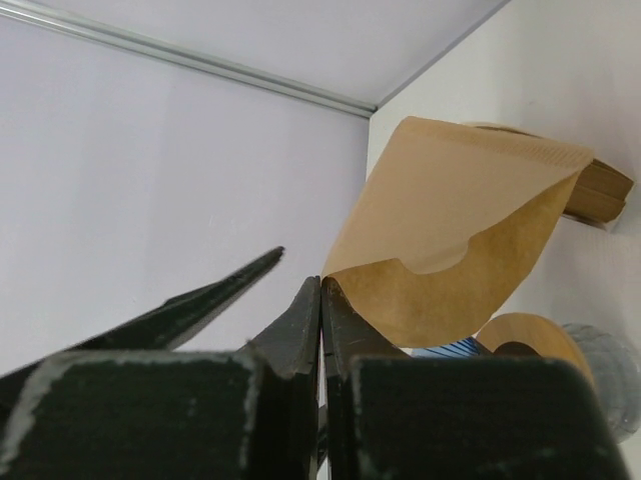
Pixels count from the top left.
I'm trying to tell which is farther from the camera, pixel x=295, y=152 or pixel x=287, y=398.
Probably pixel x=295, y=152.

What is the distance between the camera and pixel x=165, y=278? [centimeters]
About 76.8 cm.

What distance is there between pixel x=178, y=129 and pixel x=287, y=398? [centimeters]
About 85.5 cm apart.

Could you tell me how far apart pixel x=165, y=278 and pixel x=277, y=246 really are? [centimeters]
Straight line: 23.7 cm.

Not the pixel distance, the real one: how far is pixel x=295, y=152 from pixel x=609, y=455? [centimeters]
Straight line: 90.1 cm.

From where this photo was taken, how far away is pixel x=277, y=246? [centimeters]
Roughly 85.9 cm from the viewpoint.

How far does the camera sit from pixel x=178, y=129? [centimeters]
Close to 80.6 cm.

